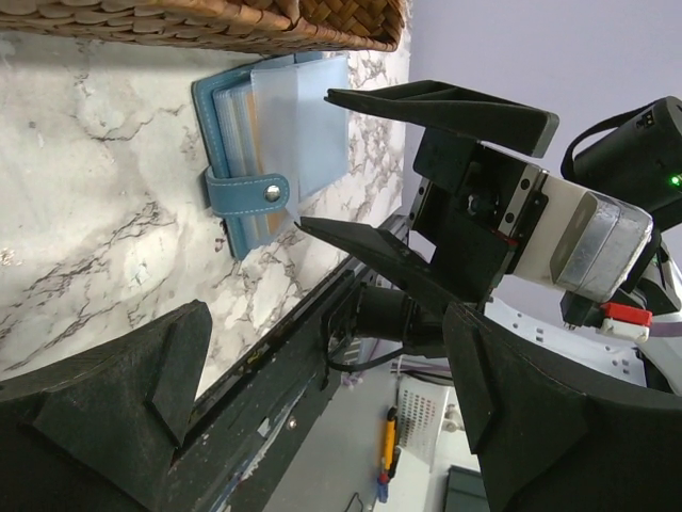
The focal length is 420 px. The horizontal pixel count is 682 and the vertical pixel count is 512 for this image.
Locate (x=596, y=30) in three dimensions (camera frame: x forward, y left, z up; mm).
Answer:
(593, -361, 331)

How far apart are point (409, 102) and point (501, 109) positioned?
4.8 centimetres

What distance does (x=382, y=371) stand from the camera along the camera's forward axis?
74.3cm

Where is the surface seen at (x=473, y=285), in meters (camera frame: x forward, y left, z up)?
(0.246, -0.076, -0.014)

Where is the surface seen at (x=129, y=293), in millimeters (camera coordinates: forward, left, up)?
(183, 95, -14)

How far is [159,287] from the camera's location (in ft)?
0.658

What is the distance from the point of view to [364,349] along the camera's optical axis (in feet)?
1.916

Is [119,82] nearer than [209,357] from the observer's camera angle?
Yes

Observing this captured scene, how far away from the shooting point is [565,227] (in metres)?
0.208

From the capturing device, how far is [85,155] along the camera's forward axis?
0.154 meters

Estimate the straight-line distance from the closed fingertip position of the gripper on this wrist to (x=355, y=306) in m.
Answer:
0.341

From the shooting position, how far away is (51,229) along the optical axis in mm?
146

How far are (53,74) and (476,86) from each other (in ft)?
2.122

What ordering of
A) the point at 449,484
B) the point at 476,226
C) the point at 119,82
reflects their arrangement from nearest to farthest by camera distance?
the point at 119,82
the point at 476,226
the point at 449,484

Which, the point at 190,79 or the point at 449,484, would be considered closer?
the point at 190,79

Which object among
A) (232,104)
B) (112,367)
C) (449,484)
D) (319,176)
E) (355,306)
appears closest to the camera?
(112,367)

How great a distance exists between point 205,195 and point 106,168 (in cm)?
6.3

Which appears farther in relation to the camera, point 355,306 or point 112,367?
point 355,306

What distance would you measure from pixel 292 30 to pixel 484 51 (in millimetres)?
619

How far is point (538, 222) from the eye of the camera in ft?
0.723

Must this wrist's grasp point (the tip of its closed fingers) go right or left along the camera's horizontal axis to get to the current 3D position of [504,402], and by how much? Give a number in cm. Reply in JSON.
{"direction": "right", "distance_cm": 4.4}

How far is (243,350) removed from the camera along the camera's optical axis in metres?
0.284

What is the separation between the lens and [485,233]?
0.783 feet

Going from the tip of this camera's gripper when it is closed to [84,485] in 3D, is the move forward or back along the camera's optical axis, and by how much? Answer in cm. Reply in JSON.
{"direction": "back", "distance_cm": 7.0}

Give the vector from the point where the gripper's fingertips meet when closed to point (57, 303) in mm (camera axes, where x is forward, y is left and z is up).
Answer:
(3, 99, 3)

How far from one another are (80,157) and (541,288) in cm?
74.0

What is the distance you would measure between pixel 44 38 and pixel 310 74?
0.176 m
